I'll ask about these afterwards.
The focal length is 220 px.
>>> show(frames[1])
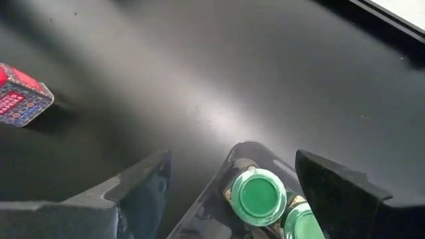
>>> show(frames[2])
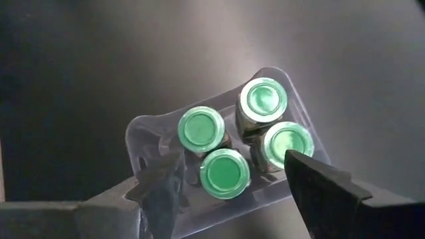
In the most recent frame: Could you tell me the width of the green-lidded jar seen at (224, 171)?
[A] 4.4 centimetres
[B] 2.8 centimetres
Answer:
A
